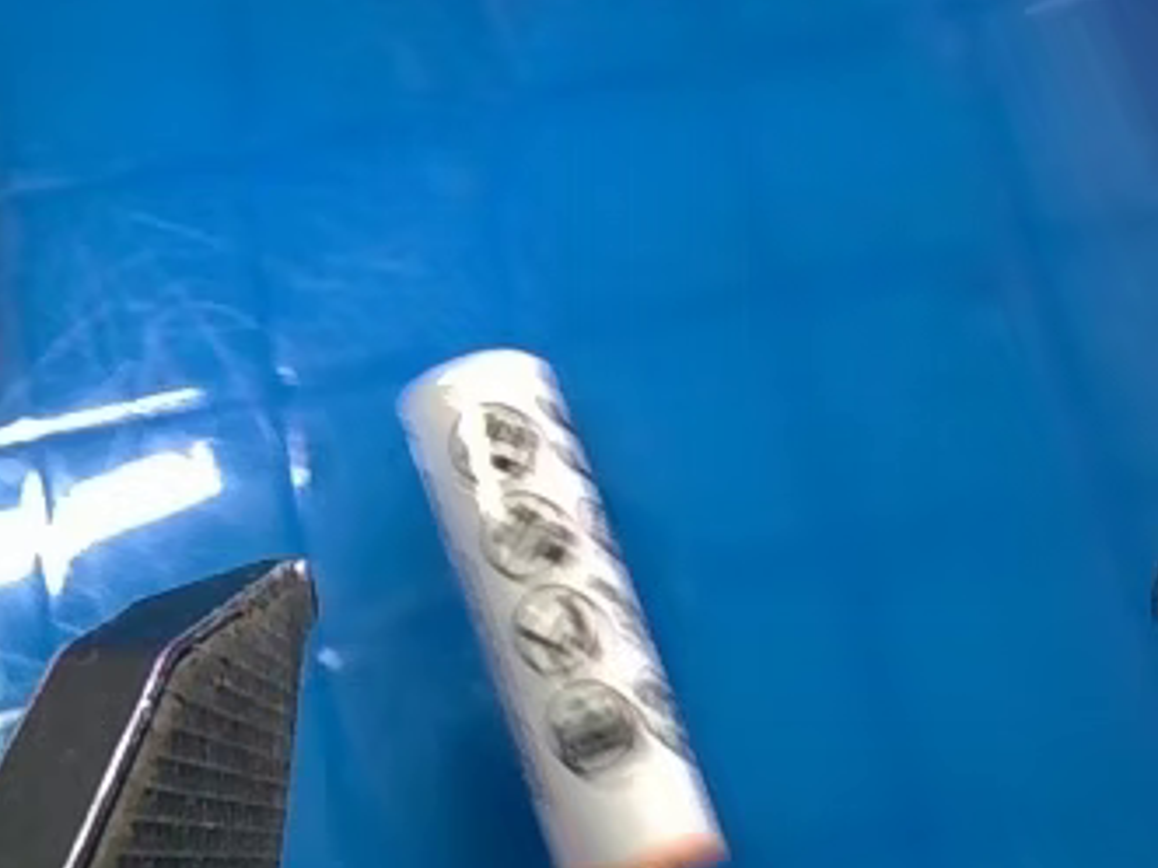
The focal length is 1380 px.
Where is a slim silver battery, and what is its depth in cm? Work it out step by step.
Position in the image: (565, 673)
Opposite edges: (487, 654), (640, 602)
Apparent span = √((640 - 487)² + (654 - 602)²) = 162 px
True span ≈ 1.4 cm
Depth = focal length × true span / apparent span = 1380 × 1.4 / 162 = 11.9 cm
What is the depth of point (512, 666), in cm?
12.1
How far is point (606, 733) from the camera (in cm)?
11.7
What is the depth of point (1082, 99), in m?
0.144
